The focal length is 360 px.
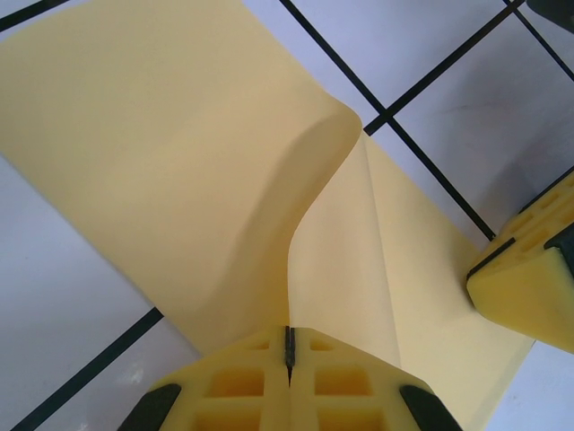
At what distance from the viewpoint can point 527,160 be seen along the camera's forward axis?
0.501ft

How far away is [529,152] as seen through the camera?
154 millimetres

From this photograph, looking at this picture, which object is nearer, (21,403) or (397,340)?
(21,403)

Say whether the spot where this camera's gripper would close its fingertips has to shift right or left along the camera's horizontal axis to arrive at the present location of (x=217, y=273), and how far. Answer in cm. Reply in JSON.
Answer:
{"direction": "left", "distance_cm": 2.3}

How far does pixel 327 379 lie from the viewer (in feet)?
0.23

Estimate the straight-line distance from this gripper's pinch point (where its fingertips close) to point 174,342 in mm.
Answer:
35

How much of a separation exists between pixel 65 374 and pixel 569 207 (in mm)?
154

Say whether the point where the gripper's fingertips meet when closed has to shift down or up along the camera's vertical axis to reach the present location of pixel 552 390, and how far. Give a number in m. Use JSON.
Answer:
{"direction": "down", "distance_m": 0.030}

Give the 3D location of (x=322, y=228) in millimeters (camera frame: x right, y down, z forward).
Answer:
(13, 4, 121)

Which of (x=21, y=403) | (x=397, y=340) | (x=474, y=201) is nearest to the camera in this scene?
(x=21, y=403)

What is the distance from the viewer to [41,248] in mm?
100

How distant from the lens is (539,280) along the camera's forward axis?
0.10 m

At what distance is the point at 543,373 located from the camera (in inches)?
5.19

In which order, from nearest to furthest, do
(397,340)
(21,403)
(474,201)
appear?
(21,403)
(397,340)
(474,201)

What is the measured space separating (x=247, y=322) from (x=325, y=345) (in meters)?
0.04

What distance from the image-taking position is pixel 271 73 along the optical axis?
0.13 m

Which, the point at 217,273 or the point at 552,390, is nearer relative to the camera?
the point at 217,273

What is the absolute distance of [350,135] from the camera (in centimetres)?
13.3

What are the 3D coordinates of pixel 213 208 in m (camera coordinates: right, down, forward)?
(-0.023, -0.003, 0.114)

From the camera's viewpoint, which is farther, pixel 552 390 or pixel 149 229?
pixel 552 390

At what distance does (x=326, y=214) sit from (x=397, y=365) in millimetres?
56

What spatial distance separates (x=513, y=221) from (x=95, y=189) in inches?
5.91

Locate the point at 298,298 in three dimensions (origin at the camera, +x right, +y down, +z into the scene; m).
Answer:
(0.004, 0.026, 0.114)

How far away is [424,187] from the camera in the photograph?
136 mm

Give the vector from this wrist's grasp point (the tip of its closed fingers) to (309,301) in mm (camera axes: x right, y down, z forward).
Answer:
(6, -7, 20)

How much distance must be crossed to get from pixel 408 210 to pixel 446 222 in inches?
0.65

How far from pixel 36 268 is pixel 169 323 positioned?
4.0 cm
